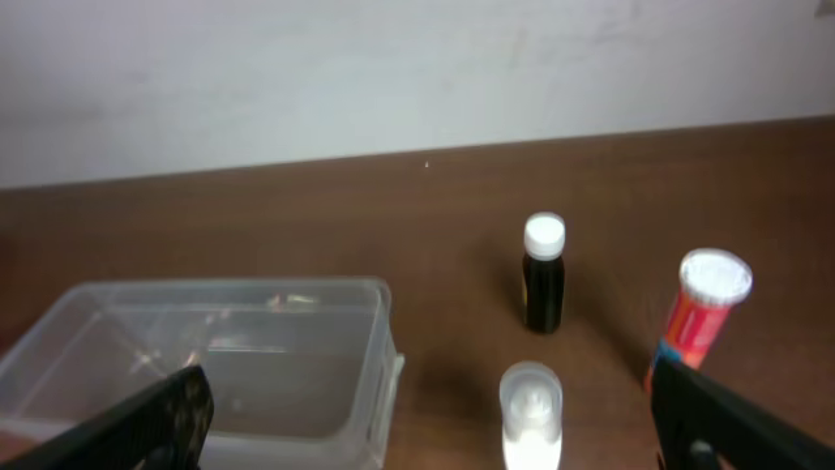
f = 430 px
Prompt: Out of the white cap seen at (546, 226) and the white bottle seen at (529, 389), which is closer to where the gripper's fingertips are?
Response: white bottle

Prompt: Which lateral direction should the end effector move to get clear of the dark bottle seen at (543, 268)?
Response: left

Prompt: Which way does the white bottle seen at (529, 389) have to go in the picture to reach the dark bottle seen at (543, 268)? Up or down?
Response: up

Prompt: If the robot picked up the dark bottle seen at (543, 268) and set it down at the white bottle seen at (529, 389), would the object move farther from the camera or closer to the camera?
Response: closer

